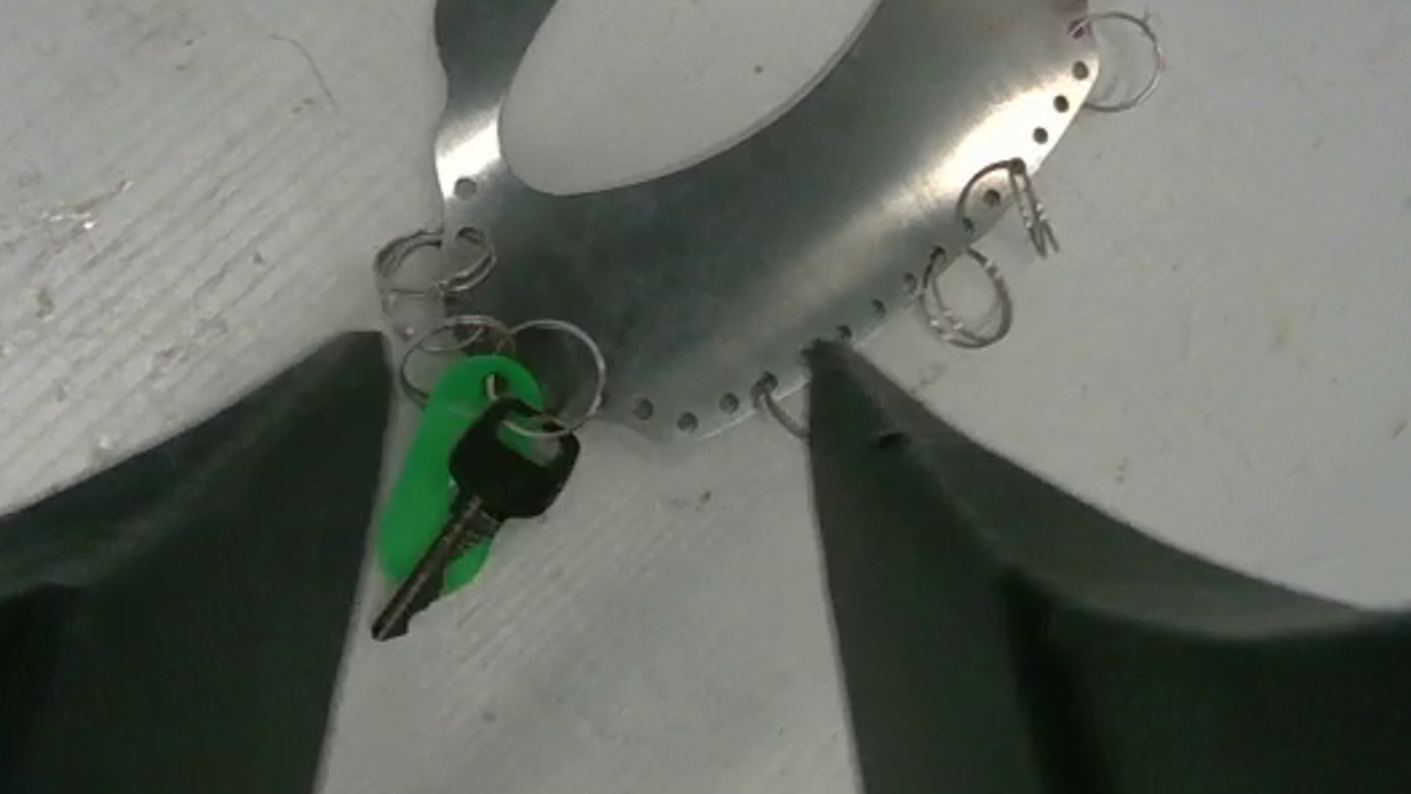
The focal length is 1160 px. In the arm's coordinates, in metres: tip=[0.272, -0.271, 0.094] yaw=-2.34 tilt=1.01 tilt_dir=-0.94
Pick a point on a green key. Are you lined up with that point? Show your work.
Green key: at (415, 514)
Where the gripper would land if it went straight down: (500, 355)
Offset right in the image ≈ -0.015 m
Offset up in the image ≈ -0.030 m
Image right, in the arm's axes = (cos(yaw), sin(yaw)) = (cos(-2.34), sin(-2.34)) = (-0.696, -0.718)
Image up, in the arm's axes = (-sin(yaw), cos(yaw)) = (0.718, -0.696)
Move = offset right * image right + offset up * image up = -0.015 * (-0.696, -0.718) + (-0.030) * (0.718, -0.696) = (-0.011, 0.032) m
Goal = tip + move = (0.272, -0.271) + (-0.011, 0.032) = (0.261, -0.239) m
Length of the move = sqrt((-0.011)^2 + 0.032^2) = 0.034 m
Lined up (within 0.02 m)? 0.034 >= 0.02, so no
